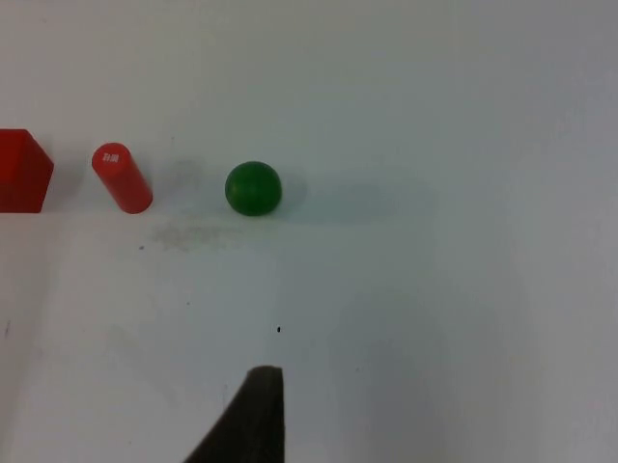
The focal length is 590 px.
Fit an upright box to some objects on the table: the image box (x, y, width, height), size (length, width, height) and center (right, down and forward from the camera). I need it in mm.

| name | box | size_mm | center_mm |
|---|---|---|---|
| red cylinder | [92, 143, 61, 71] | [28, 27, 62] | [-144, -38, 465] |
| green ball | [225, 161, 57, 55] | [43, 33, 40] | [-43, -29, 467] |

